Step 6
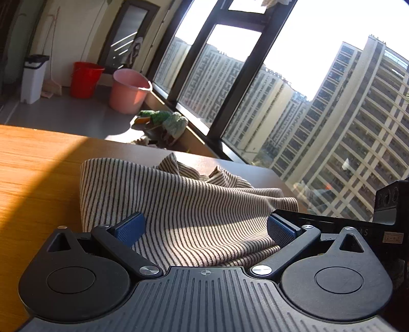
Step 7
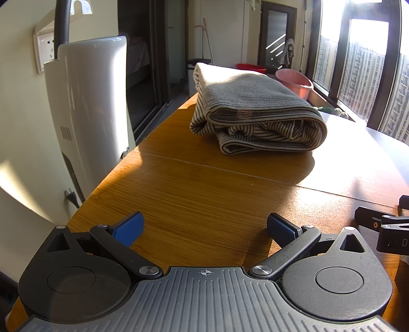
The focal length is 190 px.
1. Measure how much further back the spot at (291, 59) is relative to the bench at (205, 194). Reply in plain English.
The spot at (291, 59) is farther by 1.68 m.
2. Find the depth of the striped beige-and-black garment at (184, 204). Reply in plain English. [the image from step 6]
Roughly 0.17 m from the viewpoint.
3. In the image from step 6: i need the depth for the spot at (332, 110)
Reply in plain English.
I'd say 0.81 m.
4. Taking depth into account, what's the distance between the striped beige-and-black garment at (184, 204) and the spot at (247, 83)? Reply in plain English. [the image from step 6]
Best guess: 1.18 m.
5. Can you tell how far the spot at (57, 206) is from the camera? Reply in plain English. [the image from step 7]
0.45 m from the camera.
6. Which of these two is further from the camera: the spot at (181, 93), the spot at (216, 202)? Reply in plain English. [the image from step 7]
That's the spot at (181, 93).
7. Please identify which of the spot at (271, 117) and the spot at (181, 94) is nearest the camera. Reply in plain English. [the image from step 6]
The spot at (271, 117) sits closer.
